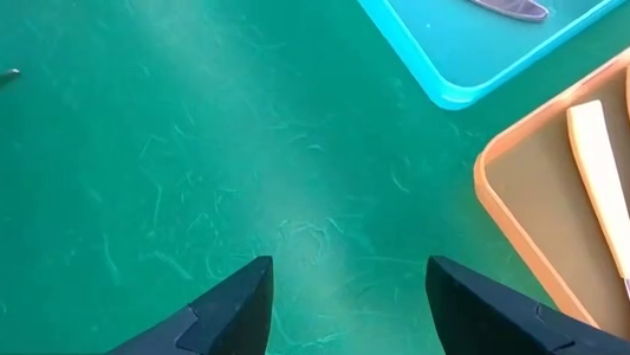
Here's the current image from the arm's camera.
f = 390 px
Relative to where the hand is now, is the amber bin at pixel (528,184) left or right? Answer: That's right.
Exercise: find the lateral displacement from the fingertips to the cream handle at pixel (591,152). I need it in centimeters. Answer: Just about 15.8 centimeters to the right.
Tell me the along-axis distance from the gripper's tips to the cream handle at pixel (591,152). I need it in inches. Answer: Looks like 5.7 inches.
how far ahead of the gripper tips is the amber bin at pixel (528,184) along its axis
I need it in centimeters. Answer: Approximately 15.1 centimeters.
